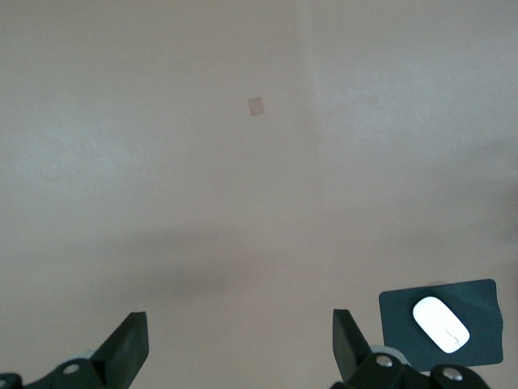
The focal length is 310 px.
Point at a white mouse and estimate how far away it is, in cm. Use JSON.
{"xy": [442, 325], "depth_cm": 53.7}
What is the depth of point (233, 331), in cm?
57.6
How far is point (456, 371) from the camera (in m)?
0.095
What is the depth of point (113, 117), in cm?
54.8
